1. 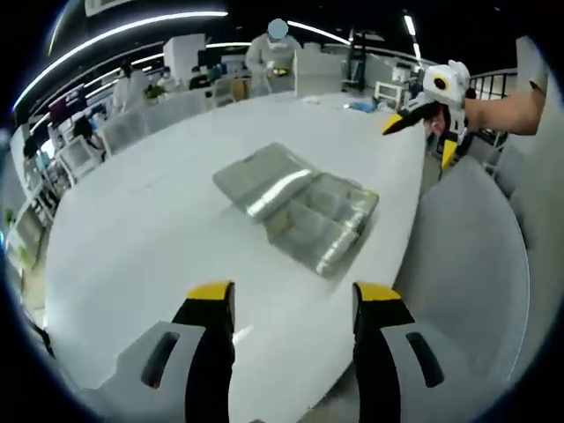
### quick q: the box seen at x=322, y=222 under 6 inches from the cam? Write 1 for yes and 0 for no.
0

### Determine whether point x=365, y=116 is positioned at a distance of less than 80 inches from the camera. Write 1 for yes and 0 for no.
1

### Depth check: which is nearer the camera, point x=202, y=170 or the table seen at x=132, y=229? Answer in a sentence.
Of point x=202, y=170 and the table seen at x=132, y=229, the shallower in depth is the table seen at x=132, y=229.

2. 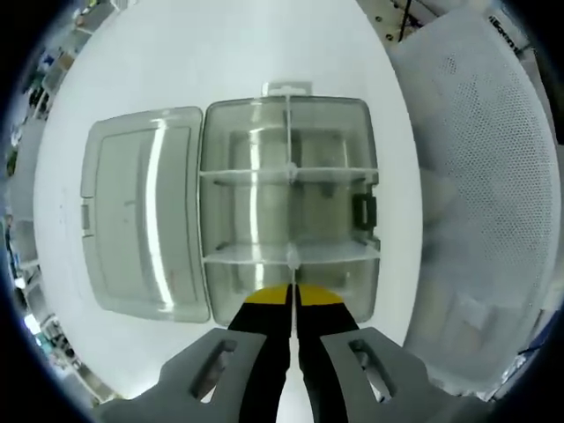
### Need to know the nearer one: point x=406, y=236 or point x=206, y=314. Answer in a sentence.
Between point x=206, y=314 and point x=406, y=236, the nearer to the camera turns out to be point x=206, y=314.

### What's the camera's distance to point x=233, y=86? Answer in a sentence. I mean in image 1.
The estimated depth of point x=233, y=86 from the camera is 99.3 inches.

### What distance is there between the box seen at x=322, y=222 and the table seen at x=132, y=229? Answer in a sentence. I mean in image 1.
Measured point to point, the box seen at x=322, y=222 and the table seen at x=132, y=229 are 15.2 inches apart.

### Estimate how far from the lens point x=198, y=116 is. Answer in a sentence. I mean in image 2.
From where the picture was taken, point x=198, y=116 is about 4.6 inches away.

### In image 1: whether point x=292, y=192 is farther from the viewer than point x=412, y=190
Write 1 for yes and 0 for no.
0

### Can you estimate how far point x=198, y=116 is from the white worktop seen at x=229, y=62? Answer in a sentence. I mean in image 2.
The actual distance between the white worktop seen at x=229, y=62 and point x=198, y=116 is close to 4.3 inches.

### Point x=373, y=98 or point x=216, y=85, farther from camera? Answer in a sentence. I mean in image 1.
Measured from the camera, the farther of point x=373, y=98 and point x=216, y=85 is point x=216, y=85.

